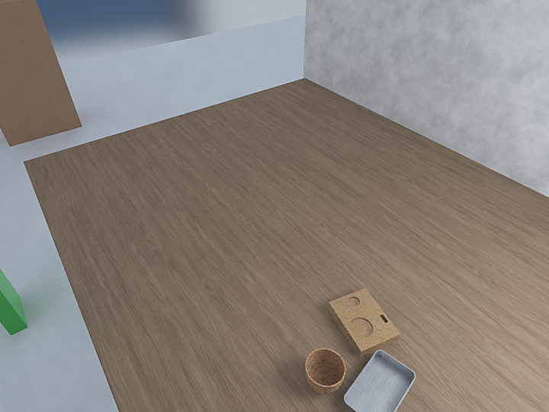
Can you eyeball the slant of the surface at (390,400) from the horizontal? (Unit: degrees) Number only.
0
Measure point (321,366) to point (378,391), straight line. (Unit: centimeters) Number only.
9.9
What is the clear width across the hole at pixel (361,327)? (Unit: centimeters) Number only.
4.2
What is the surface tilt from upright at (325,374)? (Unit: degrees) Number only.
90
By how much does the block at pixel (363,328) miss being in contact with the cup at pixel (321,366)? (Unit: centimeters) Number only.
4.7
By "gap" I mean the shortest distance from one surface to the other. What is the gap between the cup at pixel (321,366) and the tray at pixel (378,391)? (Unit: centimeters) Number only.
1.3
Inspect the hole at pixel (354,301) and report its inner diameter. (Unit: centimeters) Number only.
2.2
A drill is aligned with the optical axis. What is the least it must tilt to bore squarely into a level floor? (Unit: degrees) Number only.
50
